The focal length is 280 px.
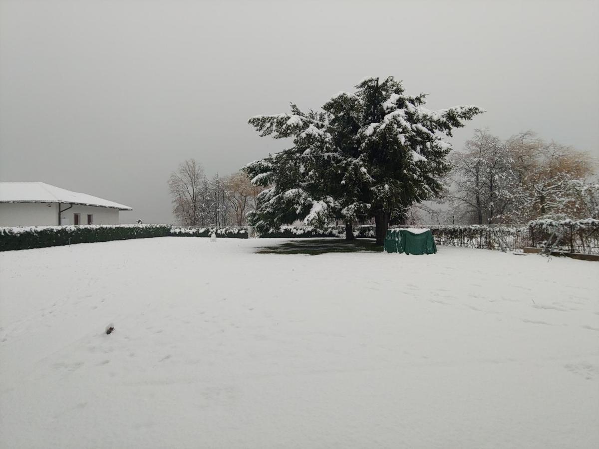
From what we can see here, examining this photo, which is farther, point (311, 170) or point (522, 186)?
point (522, 186)

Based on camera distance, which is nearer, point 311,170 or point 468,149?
point 311,170

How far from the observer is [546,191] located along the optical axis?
13797mm

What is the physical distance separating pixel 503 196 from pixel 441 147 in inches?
662

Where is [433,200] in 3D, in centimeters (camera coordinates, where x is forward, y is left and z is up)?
(2058, -976, 177)

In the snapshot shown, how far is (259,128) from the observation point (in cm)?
1489

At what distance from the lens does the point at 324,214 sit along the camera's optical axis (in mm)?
12891

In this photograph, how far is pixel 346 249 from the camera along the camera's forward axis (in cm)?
1611

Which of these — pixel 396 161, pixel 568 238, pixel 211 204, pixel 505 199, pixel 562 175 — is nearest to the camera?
pixel 568 238

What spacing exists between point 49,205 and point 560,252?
1322 inches

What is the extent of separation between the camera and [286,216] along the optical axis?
1509 centimetres

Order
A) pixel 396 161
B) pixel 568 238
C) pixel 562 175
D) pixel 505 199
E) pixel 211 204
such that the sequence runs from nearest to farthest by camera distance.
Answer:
1. pixel 568 238
2. pixel 396 161
3. pixel 562 175
4. pixel 505 199
5. pixel 211 204

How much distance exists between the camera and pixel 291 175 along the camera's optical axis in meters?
14.6

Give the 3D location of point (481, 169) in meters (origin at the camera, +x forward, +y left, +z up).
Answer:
(27.75, -17.97, 5.43)

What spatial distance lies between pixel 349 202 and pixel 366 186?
1204mm

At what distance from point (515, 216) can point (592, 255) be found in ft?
51.9

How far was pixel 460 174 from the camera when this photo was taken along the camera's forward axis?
29.5 m

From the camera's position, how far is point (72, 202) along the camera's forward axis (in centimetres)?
2394

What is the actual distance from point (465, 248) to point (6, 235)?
79.0 ft

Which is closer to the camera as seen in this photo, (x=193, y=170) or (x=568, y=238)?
(x=568, y=238)

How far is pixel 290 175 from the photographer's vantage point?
1459 cm

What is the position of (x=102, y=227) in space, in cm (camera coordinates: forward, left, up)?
(2203, 1540, -25)

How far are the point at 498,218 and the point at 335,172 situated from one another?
2201cm
